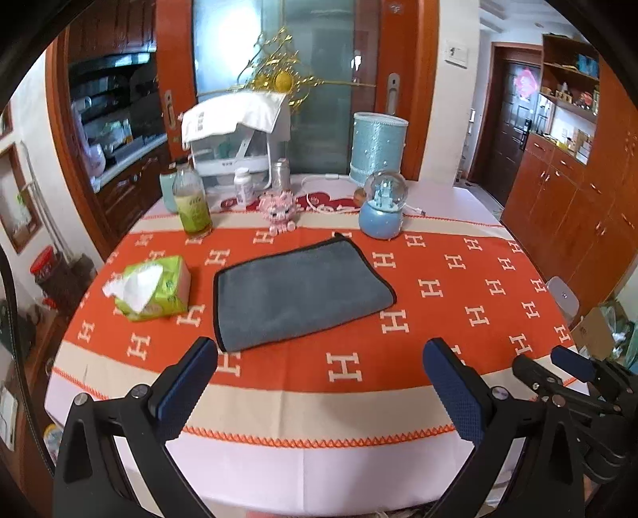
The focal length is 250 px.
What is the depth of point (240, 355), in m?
0.338
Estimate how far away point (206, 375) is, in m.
0.097
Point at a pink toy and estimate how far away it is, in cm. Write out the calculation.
Pixel: (278, 209)
Opposite edges: (263, 215), (295, 206)
Size in the image = √((295 − 263)² + (215 − 206)²) = 33 px
Actual size ≈ 7.5 cm
Distance from the camera = focal length × actual size / size in the image = 250 × 7.5 / 33 = 56.8 cm
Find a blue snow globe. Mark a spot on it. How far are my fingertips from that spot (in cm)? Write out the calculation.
Where the fingertips would meet: at (317, 333), depth ≈ 13.1 cm
Blue snow globe: at (386, 187), depth ≈ 48.0 cm
Ahead = object depth − fingertip depth = 48.0 − 13.1 = 34.9 cm
Right of the fingertips ≈ 14.5 cm
Down from the fingertips ≈ -20.6 cm
Straight-line distance = √(ahead² + right² + down²) = √(34.9² + 14.5² + (-20.6)²) = 43.0 cm
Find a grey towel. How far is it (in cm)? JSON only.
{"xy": [324, 285], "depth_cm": 42.1}
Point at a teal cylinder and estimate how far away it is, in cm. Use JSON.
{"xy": [379, 134], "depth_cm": 48.7}
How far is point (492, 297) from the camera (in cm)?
41.7
